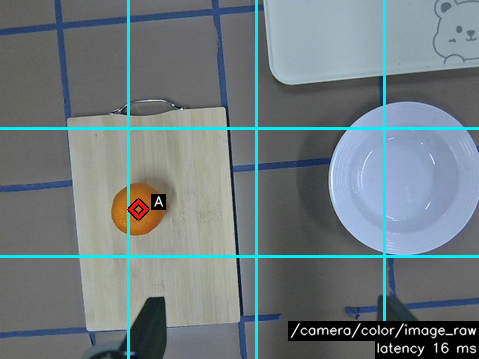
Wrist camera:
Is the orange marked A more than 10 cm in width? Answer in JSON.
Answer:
{"value": false}
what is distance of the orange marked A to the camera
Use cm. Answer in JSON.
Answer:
{"value_cm": 46.5}
